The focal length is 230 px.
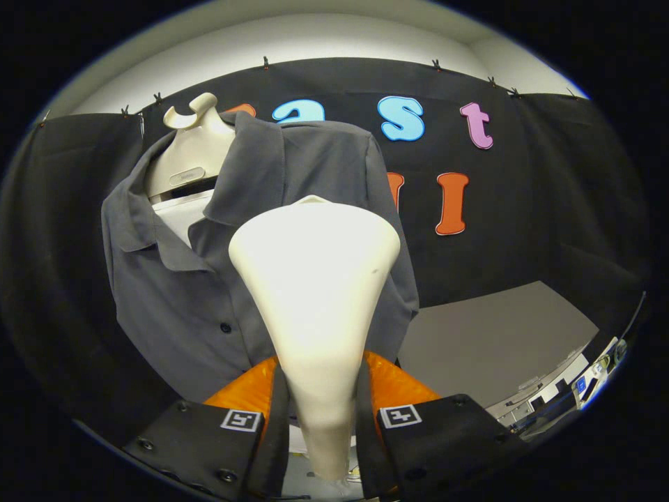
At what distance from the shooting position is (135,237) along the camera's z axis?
0.212 metres

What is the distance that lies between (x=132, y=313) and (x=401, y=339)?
419mm

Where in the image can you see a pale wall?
(315, 38)

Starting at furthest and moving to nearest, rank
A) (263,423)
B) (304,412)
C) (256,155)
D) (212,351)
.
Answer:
(212,351), (256,155), (304,412), (263,423)

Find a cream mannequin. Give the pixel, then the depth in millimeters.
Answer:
[190,150], 216 millimeters

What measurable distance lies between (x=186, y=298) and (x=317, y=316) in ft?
0.783

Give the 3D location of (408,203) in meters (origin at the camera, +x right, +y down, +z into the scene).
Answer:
(0.328, -0.242, 0.951)

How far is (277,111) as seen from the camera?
0.758 metres

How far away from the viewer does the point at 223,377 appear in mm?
299

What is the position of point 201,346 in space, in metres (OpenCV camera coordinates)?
(-0.202, 0.167, 0.279)

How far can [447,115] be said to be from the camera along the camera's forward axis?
77.9cm

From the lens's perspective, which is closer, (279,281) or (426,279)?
(279,281)

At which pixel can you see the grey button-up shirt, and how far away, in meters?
(182,300), 0.250 meters

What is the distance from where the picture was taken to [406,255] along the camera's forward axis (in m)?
0.252

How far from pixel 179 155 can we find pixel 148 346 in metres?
0.362

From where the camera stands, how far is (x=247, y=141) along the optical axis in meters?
0.191

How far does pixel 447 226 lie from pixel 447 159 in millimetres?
369

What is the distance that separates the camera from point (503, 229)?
3.279ft

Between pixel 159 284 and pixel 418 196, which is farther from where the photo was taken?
pixel 418 196

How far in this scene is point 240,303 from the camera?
0.261 m
